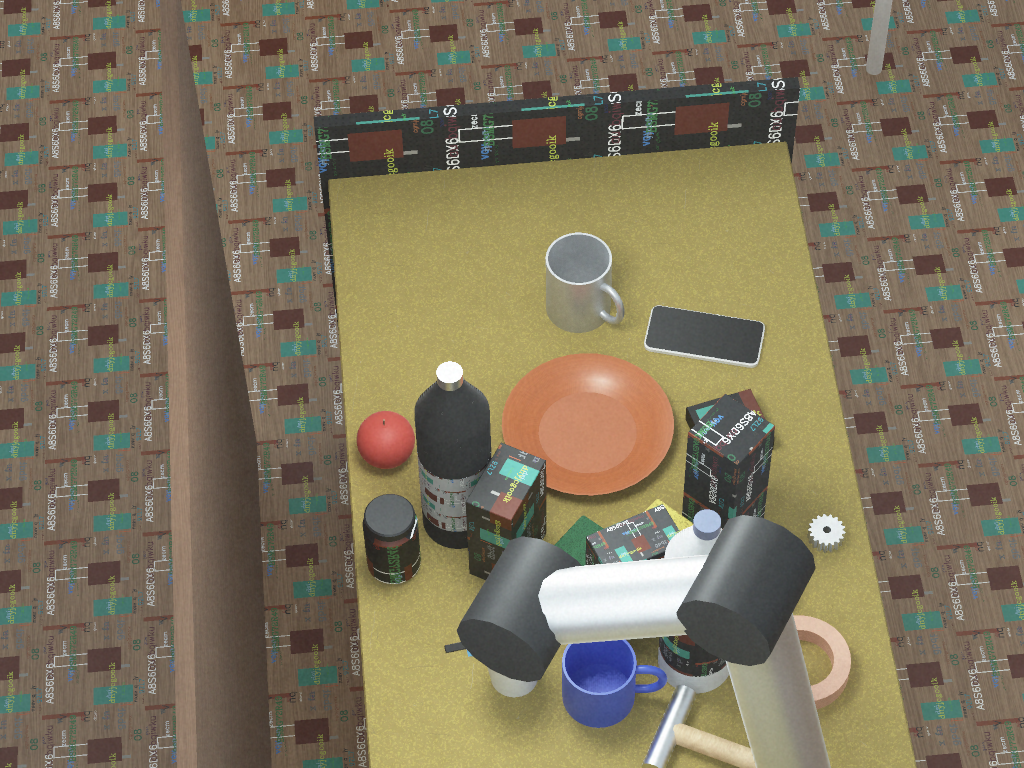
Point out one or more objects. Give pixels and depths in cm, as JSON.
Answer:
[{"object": "box", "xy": [505, 506], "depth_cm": 297.5}, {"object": "plate", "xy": [590, 422], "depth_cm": 323.4}]

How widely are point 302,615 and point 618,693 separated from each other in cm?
99.6

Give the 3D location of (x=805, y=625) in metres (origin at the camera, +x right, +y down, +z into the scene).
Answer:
(0.349, 0.287, 3.036)

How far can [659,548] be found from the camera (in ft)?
9.636

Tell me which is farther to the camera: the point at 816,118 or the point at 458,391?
the point at 816,118

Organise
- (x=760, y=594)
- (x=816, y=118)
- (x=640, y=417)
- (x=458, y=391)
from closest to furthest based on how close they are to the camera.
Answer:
(x=760, y=594) → (x=458, y=391) → (x=640, y=417) → (x=816, y=118)

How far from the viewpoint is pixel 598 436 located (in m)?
3.221

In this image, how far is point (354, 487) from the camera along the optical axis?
3.187m

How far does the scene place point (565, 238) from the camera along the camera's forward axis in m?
3.285

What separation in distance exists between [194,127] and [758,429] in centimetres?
83.2

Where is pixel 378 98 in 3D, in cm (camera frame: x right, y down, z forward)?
(-23.1, -49.4, 442.1)

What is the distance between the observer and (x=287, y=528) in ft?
12.848

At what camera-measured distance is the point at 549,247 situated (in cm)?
327.2

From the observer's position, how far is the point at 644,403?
3.239 metres

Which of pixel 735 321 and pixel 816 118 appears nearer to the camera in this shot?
pixel 735 321

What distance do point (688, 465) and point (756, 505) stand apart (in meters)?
0.118

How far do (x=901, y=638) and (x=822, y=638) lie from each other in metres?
0.794

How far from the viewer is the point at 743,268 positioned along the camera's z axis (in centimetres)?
337.8
